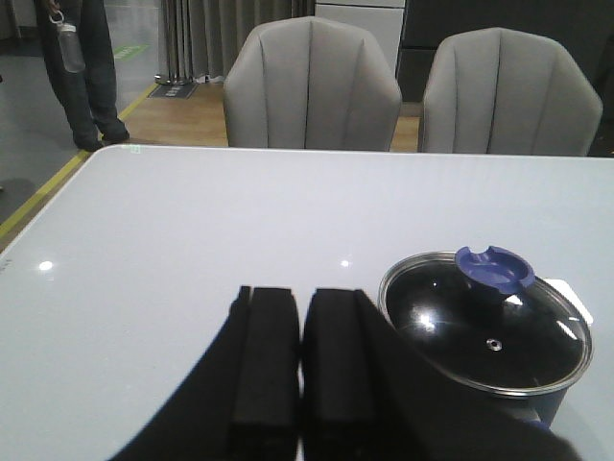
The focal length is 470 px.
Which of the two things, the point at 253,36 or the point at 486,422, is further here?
the point at 253,36

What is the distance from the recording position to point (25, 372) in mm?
438

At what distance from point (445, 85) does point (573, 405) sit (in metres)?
0.971

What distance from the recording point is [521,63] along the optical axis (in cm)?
130.6

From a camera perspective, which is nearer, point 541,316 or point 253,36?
point 541,316

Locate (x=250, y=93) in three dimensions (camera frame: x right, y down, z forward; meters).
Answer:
(-0.146, -0.303, 1.223)

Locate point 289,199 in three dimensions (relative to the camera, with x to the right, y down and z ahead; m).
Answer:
(-0.029, -0.019, 0.745)

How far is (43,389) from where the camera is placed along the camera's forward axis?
42.3 cm

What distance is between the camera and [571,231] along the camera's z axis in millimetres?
705

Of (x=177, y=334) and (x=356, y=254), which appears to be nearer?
(x=177, y=334)

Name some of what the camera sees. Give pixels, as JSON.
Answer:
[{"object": "glass lid", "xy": [488, 331]}]

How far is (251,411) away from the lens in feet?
0.251

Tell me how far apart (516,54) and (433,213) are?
81.5 centimetres

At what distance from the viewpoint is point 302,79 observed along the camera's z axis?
1.300 m

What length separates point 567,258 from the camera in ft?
2.105

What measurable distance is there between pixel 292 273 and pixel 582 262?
0.389 m

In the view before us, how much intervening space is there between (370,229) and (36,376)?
17.17 inches

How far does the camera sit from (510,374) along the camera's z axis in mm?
347
